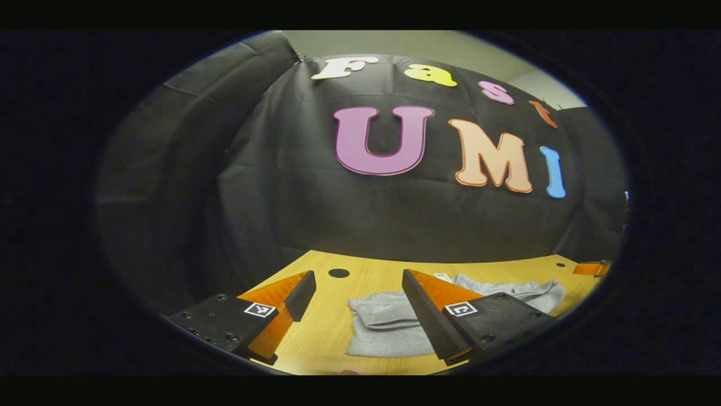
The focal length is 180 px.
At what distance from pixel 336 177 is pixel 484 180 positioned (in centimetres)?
49.3

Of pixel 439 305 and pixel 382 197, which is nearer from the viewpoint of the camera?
pixel 439 305

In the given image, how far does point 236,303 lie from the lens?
6.2cm

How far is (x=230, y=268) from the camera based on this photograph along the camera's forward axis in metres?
0.602

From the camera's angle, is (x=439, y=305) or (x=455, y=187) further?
(x=455, y=187)

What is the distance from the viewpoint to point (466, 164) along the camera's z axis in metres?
0.482

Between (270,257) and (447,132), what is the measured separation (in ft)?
2.676

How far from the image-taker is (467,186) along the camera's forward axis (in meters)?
0.502

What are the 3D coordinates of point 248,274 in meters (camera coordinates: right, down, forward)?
(-0.481, 0.334, 0.615)

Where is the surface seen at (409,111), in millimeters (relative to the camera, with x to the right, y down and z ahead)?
(159, -348, 490)

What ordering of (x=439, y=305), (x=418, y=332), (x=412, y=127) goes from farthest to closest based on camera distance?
(x=412, y=127) → (x=418, y=332) → (x=439, y=305)

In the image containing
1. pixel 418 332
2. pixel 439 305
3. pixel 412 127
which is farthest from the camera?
pixel 412 127

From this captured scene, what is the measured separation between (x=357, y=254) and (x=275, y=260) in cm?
32.9

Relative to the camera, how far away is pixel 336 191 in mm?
576

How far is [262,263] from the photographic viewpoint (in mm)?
618

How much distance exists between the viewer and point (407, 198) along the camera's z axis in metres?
0.547

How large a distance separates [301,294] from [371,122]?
56.2 centimetres

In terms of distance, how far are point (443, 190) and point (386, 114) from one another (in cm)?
33.4

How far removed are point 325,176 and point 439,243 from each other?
452 mm

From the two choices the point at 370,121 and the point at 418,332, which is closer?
the point at 418,332

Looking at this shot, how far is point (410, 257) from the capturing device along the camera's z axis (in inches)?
22.39

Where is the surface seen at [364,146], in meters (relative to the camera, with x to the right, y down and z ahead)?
(0.015, -0.209, 0.529)

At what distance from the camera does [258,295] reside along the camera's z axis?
0.081 metres
